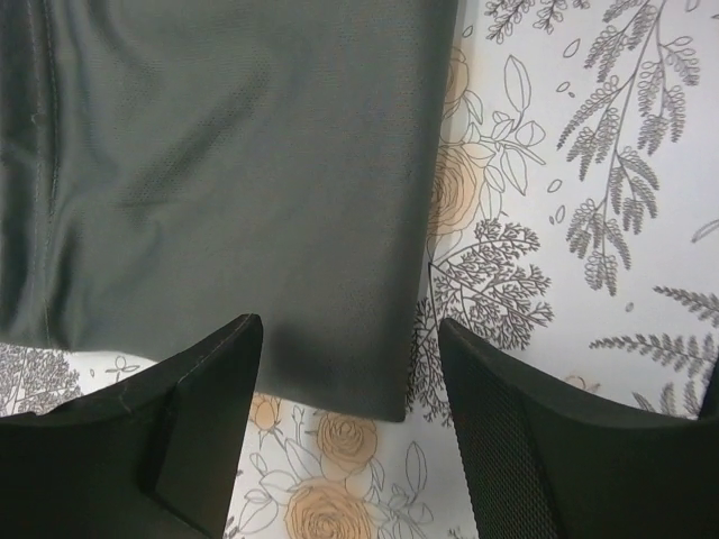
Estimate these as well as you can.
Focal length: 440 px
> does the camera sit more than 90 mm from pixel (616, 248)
Yes
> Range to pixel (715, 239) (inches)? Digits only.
5.6
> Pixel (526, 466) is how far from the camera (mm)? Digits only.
74
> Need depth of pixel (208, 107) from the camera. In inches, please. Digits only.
6.9
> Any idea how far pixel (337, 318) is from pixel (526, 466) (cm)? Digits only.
10.1
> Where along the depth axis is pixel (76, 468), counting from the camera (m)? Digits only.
0.053
